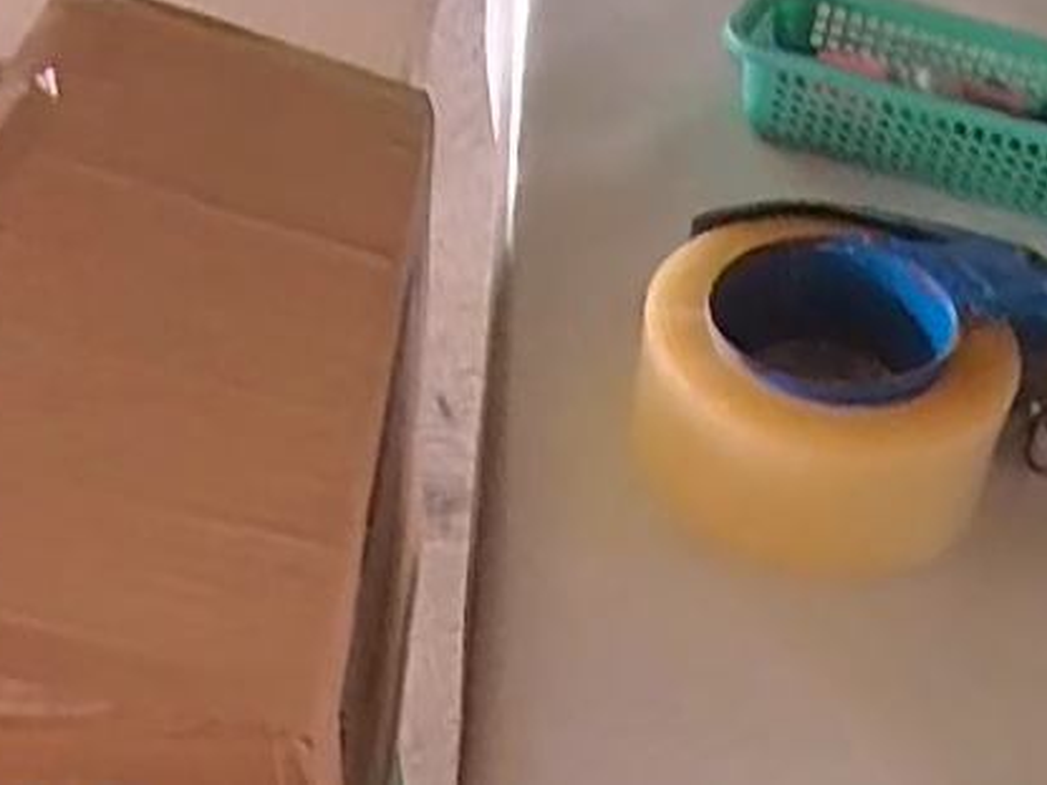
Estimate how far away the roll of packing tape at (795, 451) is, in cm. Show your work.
Edge pixels: (635, 389), (1018, 389)
Physical size ~ 12.5 cm
Size in pixels = 1018 - 635 = 383 px
Focal length ~ 1440 px
Distance from the camera = focal length * physical size / size in pixels = 1440 * 12.5 / 383 = 47.0 cm
